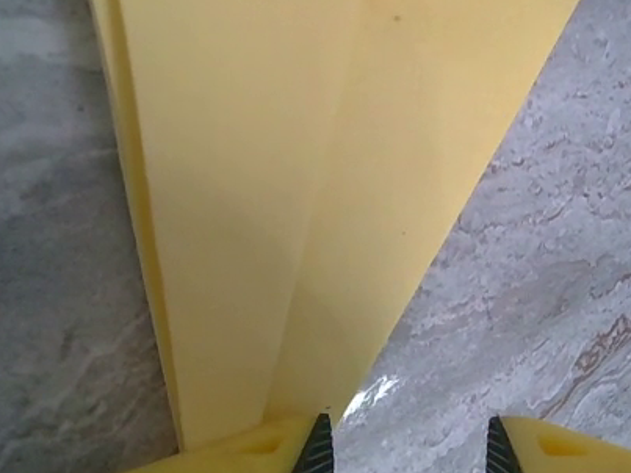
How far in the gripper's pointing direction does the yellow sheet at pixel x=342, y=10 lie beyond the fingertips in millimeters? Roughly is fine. 18 millimetres
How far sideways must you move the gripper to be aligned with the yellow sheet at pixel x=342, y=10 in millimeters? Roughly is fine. 9 millimetres to the left
